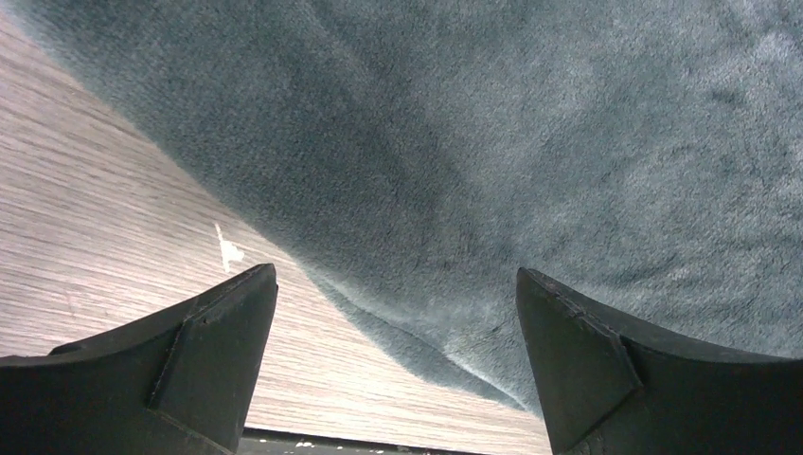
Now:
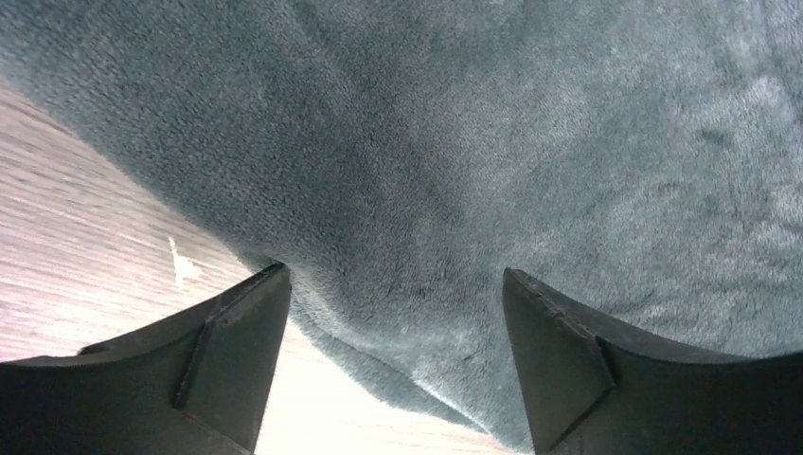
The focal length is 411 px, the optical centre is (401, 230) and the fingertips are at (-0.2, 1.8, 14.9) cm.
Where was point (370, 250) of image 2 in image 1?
[394, 226]
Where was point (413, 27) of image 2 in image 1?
[420, 15]
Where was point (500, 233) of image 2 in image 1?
[519, 206]
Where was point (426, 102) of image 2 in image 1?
[439, 85]
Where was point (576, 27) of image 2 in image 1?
[576, 3]
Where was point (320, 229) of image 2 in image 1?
[335, 205]
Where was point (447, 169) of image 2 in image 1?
[463, 146]
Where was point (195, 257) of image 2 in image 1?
[238, 241]
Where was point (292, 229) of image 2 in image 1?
[311, 203]
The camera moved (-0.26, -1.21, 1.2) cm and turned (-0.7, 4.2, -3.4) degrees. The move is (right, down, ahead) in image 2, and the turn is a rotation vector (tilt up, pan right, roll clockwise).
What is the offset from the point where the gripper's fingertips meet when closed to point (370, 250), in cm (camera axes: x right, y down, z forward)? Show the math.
Same point in image 1: (394, 226)
Lens distortion: small
With the camera's turn undone = (394, 226) rotated by (0.7, -4.2, 3.4) degrees = (364, 220)
Parallax in y = 220 - 250 = -30 px
Pixels from centre = 220 - 230 = -10 px
Depth = (focal length * move down - pixels from centre * move ahead) / parallax = (411 * (-1.21) - (-10) * 1.2) / (-30) = (-497.31 - (-12)) / (-30) = -485.31 / (-30) = 16.2 cm
Right of the camera = (x - centre x) * depth / focal length = (370 - 401) * 16.2 / 411 = -1.2 cm
Down from the camera = (y - centre y) * depth / focal length = (250 - 230) * 16.2 / 411 = 0.8 cm
From the fingertips = (right, down, depth) - fingertips = (-1.2, 0.8, 16.2) - (-0.2, 1.8, 14.9) = (-1.0, -1.0, 1.3) cm
Between the fingers? no
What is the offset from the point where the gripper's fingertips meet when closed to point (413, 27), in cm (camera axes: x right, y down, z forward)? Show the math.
Same point in image 1: (420, 15)
Lens distortion: small
With the camera's turn undone = (420, 15) rotated by (0.7, -4.2, 3.4) degrees = (403, 10)
Parallax in y = 10 - 27 = -17 px
Pixels from centre = 10 - 230 = -220 px
Depth = (focal length * move down - pixels from centre * move ahead) / parallax = (411 * (-1.21) - (-220) * 1.2) / (-17) = (-497.31 - (-264)) / (-17) = -233.31 / (-17) = 13.7 cm
Right of the camera = (x - centre x) * depth / focal length = (413 - 401) * 13.7 / 411 = 0.4 cm
Down from the camera = (y - centre y) * depth / focal length = (27 - 230) * 13.7 / 411 = -6.8 cm
From the fingertips = (right, down, depth) - fingertips = (0.4, -6.8, 13.7) - (-0.2, 1.8, 14.9) = (0.6, -8.6, -1.2) cm
Between the fingers? no
